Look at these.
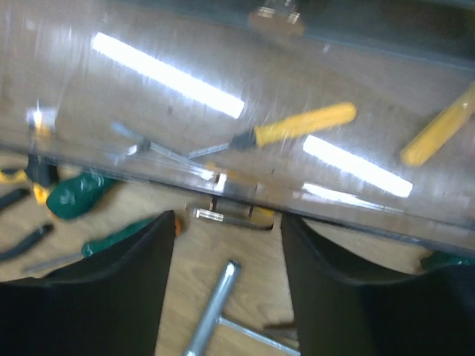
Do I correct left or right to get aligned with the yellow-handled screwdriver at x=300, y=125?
That's right.
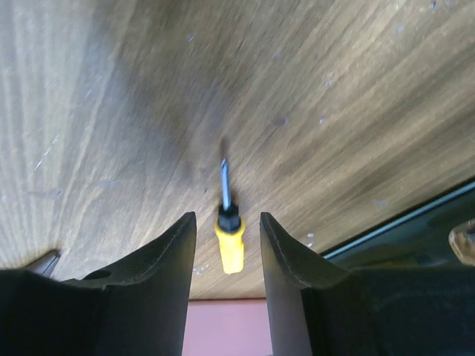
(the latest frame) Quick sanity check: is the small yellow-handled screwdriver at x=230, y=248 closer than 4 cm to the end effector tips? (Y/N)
N
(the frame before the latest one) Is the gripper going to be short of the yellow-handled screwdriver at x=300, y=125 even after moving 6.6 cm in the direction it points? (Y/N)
Y
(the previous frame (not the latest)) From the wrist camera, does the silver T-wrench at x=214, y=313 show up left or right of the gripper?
Hmm, left.
